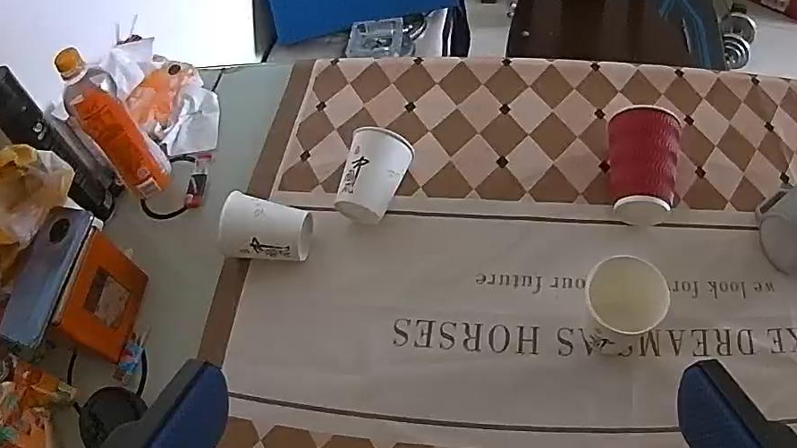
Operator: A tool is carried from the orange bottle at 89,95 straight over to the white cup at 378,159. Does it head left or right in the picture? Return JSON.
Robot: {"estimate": "right"}
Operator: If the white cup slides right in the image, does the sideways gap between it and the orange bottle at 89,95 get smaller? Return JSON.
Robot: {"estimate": "no"}
